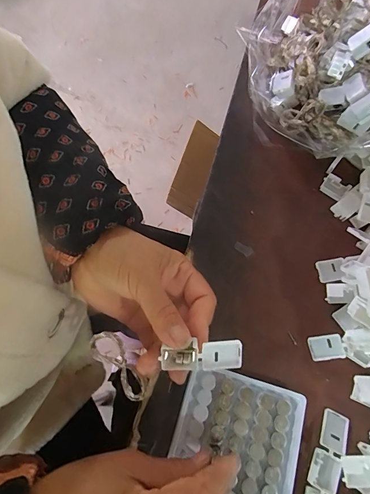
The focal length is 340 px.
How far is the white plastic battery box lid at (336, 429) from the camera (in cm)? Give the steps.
Edge pixels: (337, 412), (331, 453)
Physical size ≈ 3.4 cm
Size in pixels = √((337 − 331)² + (453 − 412)²) = 41 px
Depth = focal length × physical size / size in pixels = 340 × 3.4 / 41 = 28.2 cm
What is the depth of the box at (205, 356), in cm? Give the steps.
Edge pixels: (158, 356), (242, 356)
Physical size ≈ 5.8 cm
Size in pixels = 242 − 158 = 84 px
Depth = focal length × physical size / size in pixels = 340 × 5.8 / 84 = 23.5 cm
